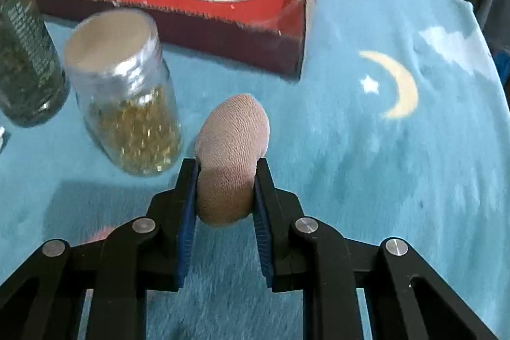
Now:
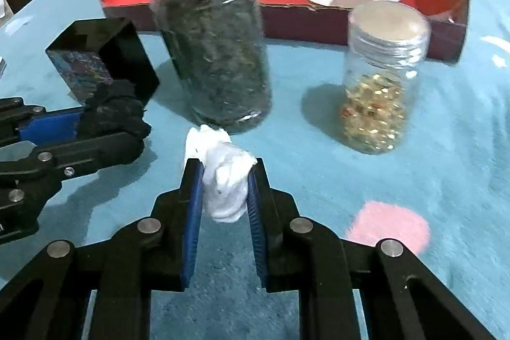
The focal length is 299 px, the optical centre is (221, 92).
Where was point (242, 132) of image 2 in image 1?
[30, 126]
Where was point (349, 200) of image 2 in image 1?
[89, 218]
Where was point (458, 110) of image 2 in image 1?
[269, 141]
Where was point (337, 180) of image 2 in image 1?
[85, 194]
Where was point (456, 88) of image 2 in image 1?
[281, 112]
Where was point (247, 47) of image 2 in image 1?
[7, 52]
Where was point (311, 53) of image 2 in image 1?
hidden
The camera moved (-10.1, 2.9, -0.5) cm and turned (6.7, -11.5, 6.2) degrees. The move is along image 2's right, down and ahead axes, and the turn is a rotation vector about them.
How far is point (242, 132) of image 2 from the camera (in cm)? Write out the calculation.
In image 1: (30, 126)
Lens distortion: too large to triangulate
Depth ≈ 19.0 cm
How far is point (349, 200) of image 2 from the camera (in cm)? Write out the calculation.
In image 1: (89, 218)
Lens distortion: too large to triangulate
Depth ≈ 14.0 cm
